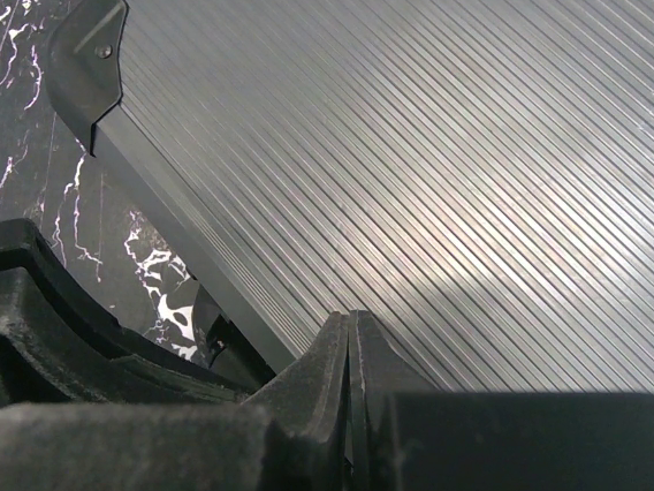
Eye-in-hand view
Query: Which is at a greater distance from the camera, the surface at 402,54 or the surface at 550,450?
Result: The surface at 402,54
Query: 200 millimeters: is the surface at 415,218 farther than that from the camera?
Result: No
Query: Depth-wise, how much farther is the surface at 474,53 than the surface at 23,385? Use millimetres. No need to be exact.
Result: 47 millimeters
